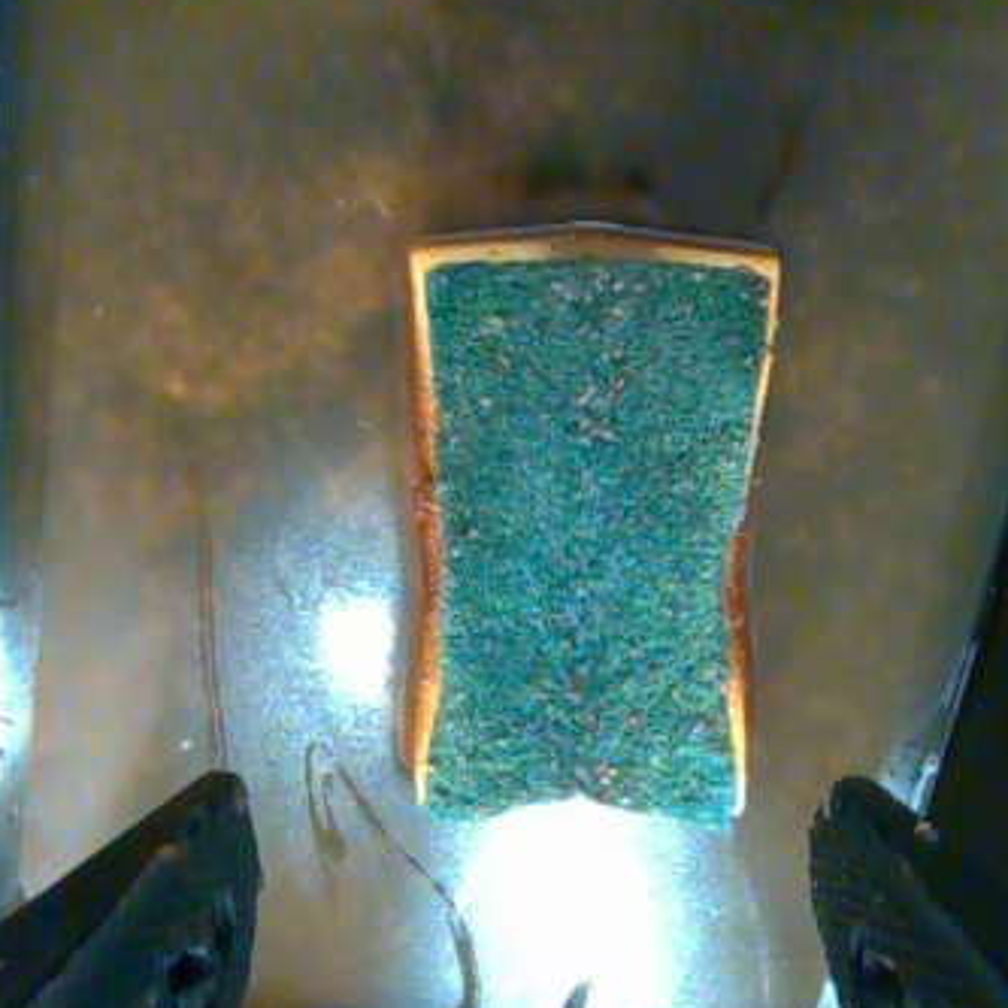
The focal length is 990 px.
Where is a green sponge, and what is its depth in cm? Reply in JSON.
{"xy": [588, 534], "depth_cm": 13.9}
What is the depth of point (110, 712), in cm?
18.2
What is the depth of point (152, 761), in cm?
18.4
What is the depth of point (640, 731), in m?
0.15
